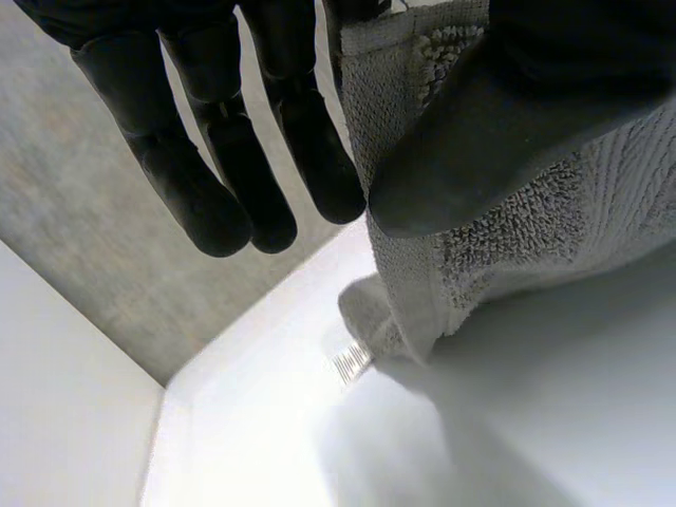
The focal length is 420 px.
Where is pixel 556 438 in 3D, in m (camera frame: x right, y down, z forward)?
(0.108, 0.091, 0.204)

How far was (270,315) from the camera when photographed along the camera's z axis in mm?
626

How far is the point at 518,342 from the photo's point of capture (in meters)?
0.268

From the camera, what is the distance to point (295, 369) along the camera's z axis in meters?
0.437

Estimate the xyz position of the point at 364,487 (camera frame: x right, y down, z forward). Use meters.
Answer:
(0.016, 0.144, 0.257)

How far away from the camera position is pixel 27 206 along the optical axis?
610 mm

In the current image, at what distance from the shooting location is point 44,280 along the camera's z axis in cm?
62.3

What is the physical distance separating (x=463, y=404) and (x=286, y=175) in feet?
1.769

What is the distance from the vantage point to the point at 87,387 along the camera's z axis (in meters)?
0.518

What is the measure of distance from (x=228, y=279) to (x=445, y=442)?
0.537 metres

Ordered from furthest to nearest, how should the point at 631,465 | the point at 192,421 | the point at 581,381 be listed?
1. the point at 192,421
2. the point at 581,381
3. the point at 631,465

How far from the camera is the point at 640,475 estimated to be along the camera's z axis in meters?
0.172

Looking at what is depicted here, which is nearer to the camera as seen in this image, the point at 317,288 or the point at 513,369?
the point at 513,369

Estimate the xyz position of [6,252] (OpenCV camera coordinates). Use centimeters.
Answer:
(-47.9, -0.6, 59.3)

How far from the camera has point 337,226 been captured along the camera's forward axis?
0.752 metres

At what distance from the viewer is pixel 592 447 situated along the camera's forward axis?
0.191 m

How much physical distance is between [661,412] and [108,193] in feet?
2.287

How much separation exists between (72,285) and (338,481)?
565mm

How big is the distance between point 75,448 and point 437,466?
0.389 m

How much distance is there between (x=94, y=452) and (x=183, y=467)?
0.103 m

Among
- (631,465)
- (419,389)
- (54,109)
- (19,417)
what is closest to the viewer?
(631,465)

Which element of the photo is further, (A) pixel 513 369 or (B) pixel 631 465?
(A) pixel 513 369

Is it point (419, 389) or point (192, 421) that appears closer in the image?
point (419, 389)
